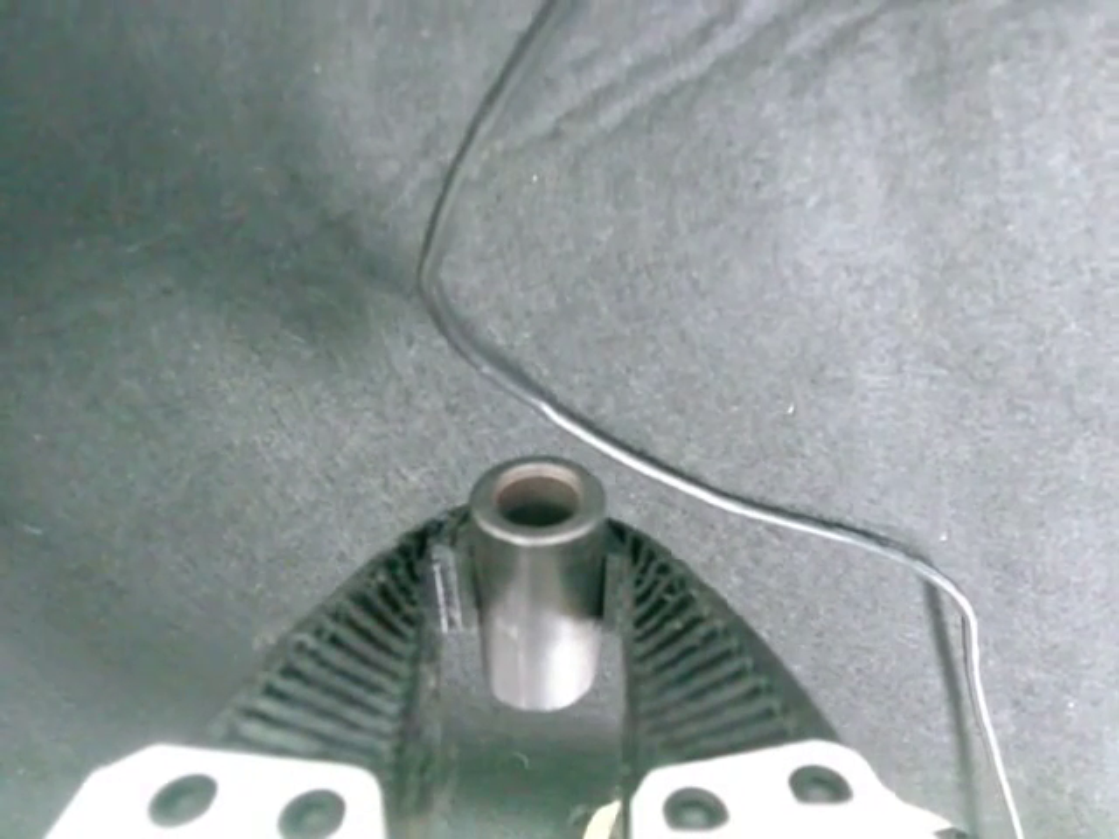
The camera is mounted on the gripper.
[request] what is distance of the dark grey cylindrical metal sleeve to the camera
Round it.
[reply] Depth: 13 cm.
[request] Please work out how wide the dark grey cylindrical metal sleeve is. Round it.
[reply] The dark grey cylindrical metal sleeve: about 2 cm.
